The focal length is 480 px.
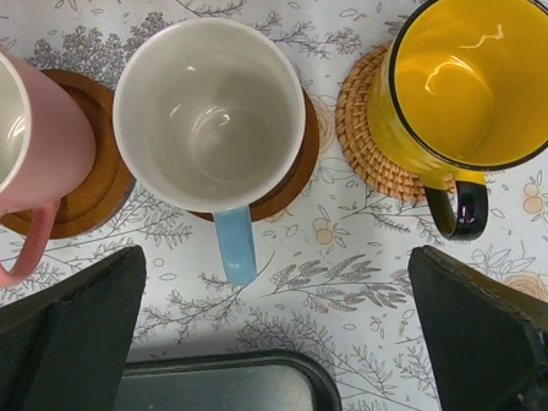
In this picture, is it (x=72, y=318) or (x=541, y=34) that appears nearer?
(x=72, y=318)

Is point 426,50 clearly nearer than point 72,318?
No

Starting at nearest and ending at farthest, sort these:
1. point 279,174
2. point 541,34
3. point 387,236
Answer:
point 279,174, point 541,34, point 387,236

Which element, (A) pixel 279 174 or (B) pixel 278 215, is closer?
(A) pixel 279 174

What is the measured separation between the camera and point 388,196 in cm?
31.2

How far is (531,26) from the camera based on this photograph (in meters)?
0.227

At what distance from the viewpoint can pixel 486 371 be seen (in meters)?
0.096

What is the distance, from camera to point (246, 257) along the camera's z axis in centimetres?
21.3

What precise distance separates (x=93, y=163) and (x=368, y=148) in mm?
176

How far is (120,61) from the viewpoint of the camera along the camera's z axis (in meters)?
0.315

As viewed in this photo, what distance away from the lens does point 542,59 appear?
233mm

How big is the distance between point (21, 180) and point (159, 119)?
7.2 cm

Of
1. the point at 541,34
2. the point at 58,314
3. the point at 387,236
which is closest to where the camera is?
the point at 58,314

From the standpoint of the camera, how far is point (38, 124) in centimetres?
21.2

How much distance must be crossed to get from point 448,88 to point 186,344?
23.4 centimetres

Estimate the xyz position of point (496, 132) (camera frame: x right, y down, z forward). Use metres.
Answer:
(0.131, -0.043, 0.279)

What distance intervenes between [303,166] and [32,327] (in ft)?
0.755

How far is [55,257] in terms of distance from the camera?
1.038 feet

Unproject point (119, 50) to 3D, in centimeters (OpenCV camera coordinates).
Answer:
(-10.2, -10.2, 31.5)

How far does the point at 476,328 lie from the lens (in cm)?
10.0

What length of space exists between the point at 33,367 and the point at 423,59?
27.6cm

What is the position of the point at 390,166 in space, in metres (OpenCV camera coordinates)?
(0.075, -0.025, 0.306)

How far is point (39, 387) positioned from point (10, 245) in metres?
0.266
